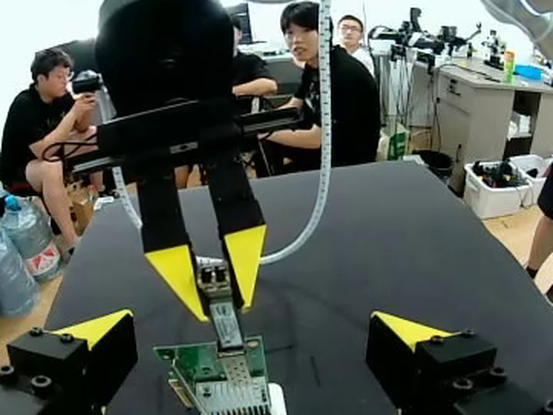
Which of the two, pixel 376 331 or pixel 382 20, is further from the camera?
pixel 382 20

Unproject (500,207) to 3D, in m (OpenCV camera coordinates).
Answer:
(1.323, 0.010, 1.570)

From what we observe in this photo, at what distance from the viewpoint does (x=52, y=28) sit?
2.115m

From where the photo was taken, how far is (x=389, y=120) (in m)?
2.412

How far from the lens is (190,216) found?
0.540 m

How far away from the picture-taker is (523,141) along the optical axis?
1.766 metres

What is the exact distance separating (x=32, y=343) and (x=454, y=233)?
0.525m

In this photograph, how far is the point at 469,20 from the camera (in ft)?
7.234

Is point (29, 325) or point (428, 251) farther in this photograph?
point (29, 325)

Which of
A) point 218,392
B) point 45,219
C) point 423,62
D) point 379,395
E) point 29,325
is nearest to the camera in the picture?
point 218,392

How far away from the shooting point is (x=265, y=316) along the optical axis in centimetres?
36.5

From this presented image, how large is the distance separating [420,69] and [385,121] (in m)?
0.516

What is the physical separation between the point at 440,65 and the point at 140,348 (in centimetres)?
215.7

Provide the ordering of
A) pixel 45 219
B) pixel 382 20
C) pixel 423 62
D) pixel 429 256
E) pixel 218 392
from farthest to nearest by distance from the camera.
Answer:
pixel 382 20
pixel 423 62
pixel 45 219
pixel 429 256
pixel 218 392

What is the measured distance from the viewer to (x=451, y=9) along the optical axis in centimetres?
222.3

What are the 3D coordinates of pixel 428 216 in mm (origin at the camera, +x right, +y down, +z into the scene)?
(253, 16, 496)

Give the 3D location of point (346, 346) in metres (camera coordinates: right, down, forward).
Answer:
(0.078, 0.151, 0.322)

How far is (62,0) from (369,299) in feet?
10.820

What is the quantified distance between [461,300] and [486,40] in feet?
9.297

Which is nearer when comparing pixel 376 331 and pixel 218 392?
pixel 376 331

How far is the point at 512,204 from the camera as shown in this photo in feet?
5.148

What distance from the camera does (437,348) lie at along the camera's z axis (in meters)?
0.075

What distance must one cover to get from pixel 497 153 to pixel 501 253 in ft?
5.676
